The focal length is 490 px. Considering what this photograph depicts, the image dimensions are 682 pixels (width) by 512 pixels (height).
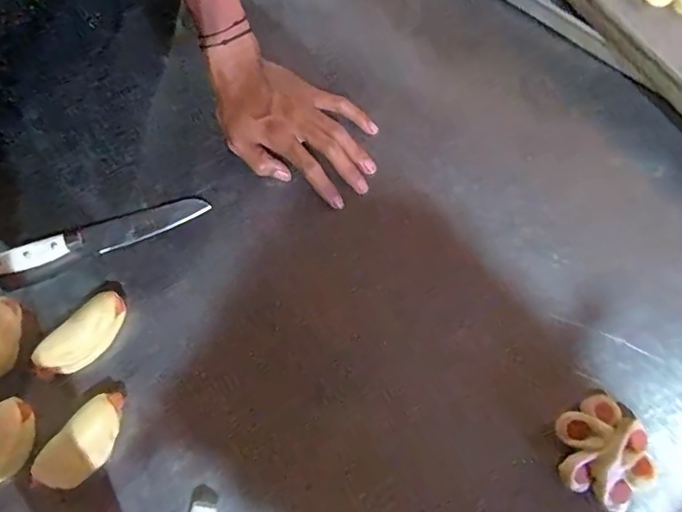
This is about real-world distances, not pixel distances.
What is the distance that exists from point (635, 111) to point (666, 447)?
0.321 metres

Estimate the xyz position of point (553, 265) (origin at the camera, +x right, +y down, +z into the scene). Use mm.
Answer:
(200, 8, 463)

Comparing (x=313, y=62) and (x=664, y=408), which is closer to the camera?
(x=664, y=408)

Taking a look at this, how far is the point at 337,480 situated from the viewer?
0.448 metres

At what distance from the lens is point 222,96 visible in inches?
19.10

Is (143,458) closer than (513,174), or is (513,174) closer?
(143,458)

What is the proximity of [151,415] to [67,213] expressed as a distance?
8.24 inches

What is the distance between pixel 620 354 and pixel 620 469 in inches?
3.78

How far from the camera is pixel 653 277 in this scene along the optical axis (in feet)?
1.489

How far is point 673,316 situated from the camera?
442 mm

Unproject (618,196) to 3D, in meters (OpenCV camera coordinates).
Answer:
(0.274, -0.059, 0.483)

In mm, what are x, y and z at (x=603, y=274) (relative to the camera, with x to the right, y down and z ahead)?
(245, 17, 459)

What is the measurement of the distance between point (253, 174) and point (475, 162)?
22.6cm

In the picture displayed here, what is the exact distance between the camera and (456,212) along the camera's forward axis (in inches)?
18.80

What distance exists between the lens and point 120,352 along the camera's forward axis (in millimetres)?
464

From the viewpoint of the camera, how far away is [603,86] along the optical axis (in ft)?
1.671

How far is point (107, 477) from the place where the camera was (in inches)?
17.00

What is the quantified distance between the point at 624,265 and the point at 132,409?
0.471 metres

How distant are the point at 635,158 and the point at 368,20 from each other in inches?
12.41

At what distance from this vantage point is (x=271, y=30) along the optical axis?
521 millimetres
